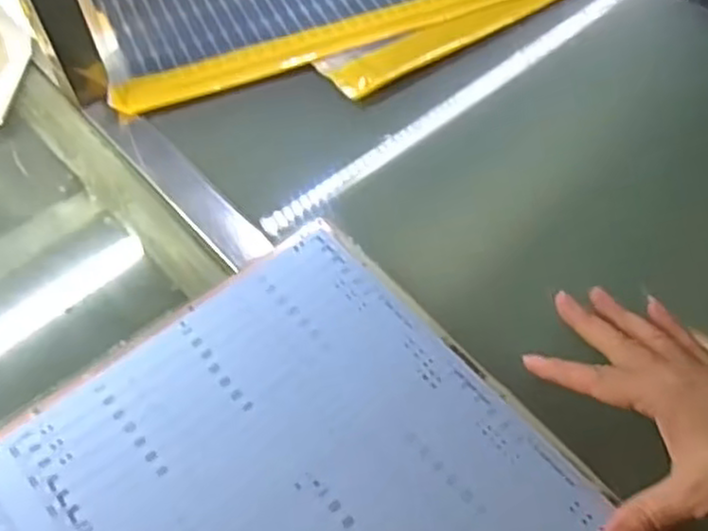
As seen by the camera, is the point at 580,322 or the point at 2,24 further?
the point at 2,24

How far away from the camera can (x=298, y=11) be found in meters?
0.62

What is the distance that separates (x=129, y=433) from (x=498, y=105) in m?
0.44

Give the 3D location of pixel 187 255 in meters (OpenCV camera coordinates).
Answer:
(-0.106, -0.007, 0.480)

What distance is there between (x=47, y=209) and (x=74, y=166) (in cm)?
3.8

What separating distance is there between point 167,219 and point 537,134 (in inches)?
13.29

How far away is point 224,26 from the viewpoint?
2.010ft

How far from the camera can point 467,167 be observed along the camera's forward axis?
660 mm

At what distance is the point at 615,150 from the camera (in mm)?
612

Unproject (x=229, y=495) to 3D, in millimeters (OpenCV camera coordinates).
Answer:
(-64, 120, 387)

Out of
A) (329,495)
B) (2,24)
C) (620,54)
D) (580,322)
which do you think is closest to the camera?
(329,495)

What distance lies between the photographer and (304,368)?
426 millimetres

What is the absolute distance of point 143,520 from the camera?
0.38 m

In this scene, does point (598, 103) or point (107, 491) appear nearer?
point (107, 491)

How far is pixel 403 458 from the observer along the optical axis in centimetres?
39.6

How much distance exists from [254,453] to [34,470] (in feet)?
0.38

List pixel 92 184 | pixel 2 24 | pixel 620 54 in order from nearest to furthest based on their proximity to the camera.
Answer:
pixel 92 184
pixel 2 24
pixel 620 54

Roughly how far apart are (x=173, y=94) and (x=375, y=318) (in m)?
0.25

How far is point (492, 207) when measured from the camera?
2.066 ft

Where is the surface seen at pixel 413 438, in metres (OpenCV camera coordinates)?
(0.034, 0.095, 0.401)

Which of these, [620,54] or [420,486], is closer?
[420,486]

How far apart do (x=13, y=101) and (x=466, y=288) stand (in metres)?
0.37

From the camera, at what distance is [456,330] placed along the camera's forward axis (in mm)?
587
